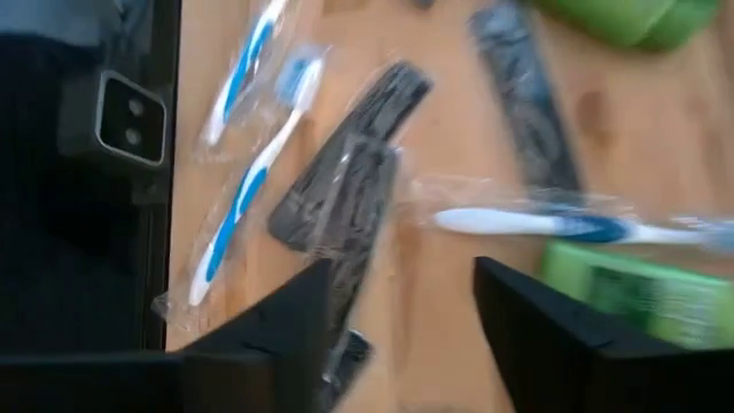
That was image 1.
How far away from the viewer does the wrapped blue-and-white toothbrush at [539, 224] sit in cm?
17.9 cm
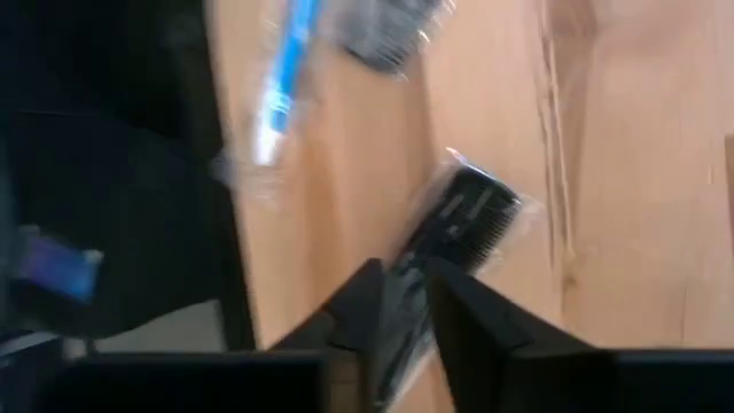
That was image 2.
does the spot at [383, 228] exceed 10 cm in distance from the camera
yes
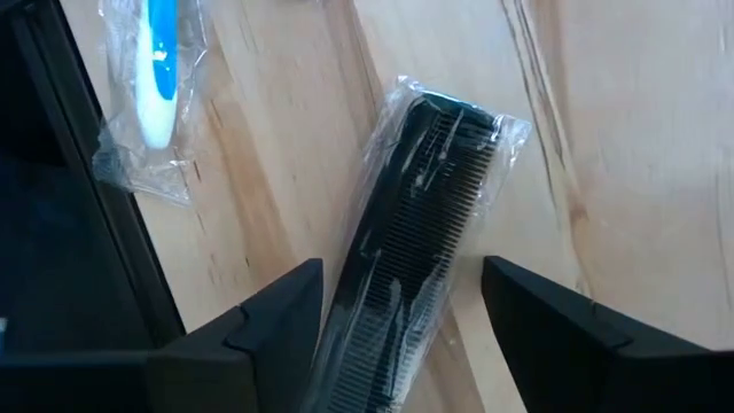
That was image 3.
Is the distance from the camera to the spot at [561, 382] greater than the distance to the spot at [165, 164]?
no
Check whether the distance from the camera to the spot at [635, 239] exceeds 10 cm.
no
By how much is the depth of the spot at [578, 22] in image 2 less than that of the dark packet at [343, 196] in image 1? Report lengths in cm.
8.8 cm
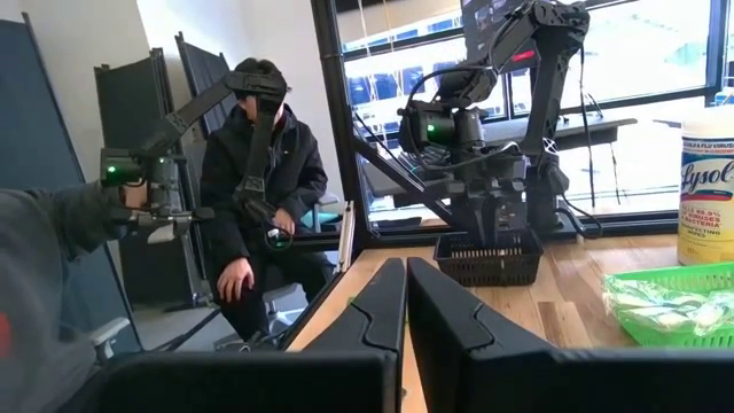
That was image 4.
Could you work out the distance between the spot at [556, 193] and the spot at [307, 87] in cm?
290.8 cm
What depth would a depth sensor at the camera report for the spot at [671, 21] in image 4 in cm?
282.4 cm
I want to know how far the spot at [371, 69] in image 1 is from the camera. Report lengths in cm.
22.1 cm
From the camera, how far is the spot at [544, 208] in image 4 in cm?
67.3 cm
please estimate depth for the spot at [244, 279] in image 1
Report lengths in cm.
20.5 cm
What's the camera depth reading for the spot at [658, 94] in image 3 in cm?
7.2 cm
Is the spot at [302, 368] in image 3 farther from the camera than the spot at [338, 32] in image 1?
no
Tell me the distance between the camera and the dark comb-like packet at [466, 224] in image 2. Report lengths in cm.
13.0 cm
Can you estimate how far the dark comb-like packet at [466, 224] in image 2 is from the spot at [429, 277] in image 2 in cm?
3.7 cm
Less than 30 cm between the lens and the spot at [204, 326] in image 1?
yes
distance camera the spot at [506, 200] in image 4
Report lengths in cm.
58.3 cm
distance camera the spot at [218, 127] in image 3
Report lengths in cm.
9.2 cm
